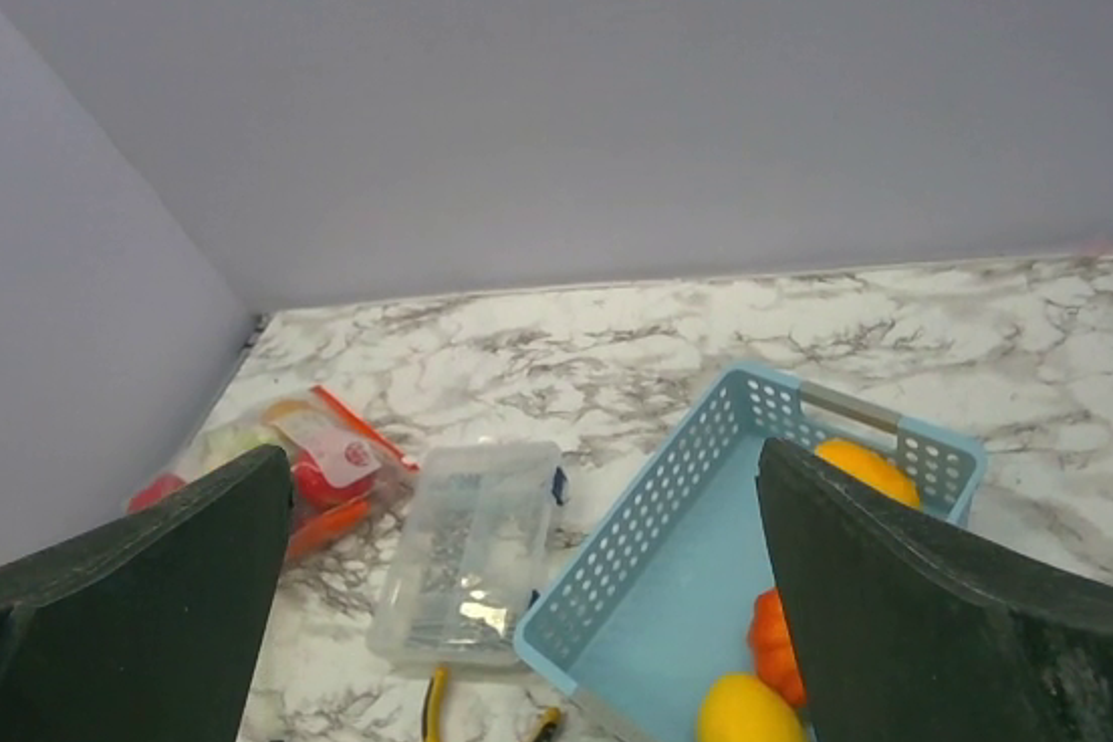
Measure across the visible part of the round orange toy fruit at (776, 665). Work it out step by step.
Real size: about 6.6 cm
Edge pixels: (758, 599), (786, 702)
Size in pixels = sqrt((786 - 758)^2 + (702 - 599)^2) = 107 px
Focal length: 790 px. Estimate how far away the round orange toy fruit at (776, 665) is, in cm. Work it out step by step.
Depth = focal length * real size / size in pixels = 790 * 6.6 / 107 = 48.7 cm
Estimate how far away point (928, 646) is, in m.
0.081
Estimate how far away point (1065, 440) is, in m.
0.610
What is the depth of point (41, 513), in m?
0.845
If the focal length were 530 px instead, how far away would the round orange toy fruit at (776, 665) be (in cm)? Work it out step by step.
Depth = focal length * real size / size in pixels = 530 * 6.6 / 107 = 32.7 cm
